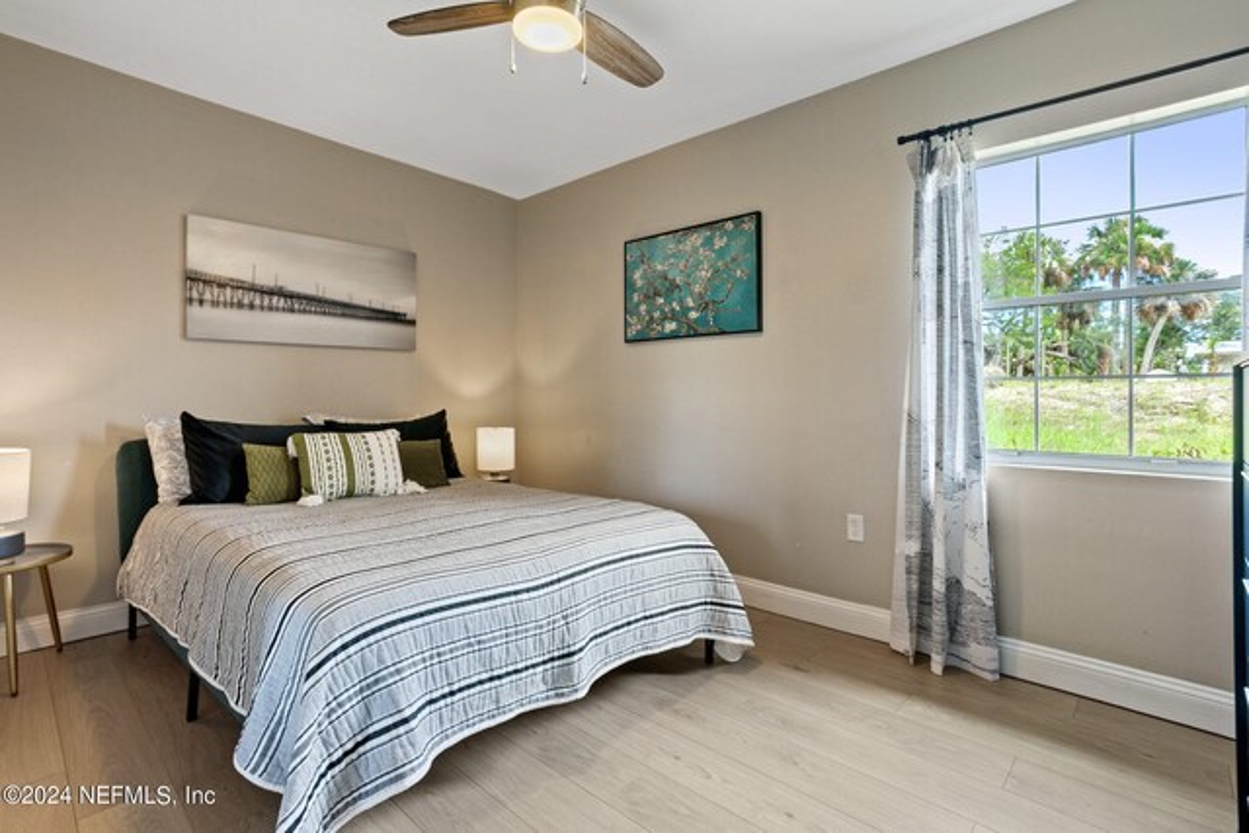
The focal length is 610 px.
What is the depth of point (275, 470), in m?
2.693
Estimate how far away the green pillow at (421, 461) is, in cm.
315.8
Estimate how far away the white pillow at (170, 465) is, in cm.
270.5
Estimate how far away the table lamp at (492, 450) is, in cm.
380.1
